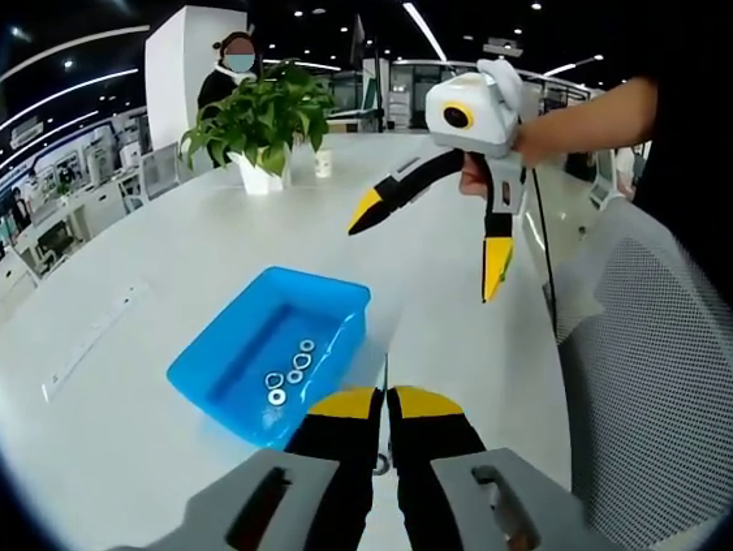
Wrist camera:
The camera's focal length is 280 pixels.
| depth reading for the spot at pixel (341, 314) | 277 millimeters |
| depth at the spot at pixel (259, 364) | 244 millimeters |
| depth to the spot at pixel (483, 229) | 453 millimeters |
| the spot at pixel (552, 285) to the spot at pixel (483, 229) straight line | 178 millimeters |
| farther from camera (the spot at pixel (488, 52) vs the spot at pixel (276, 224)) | The spot at pixel (488, 52) |
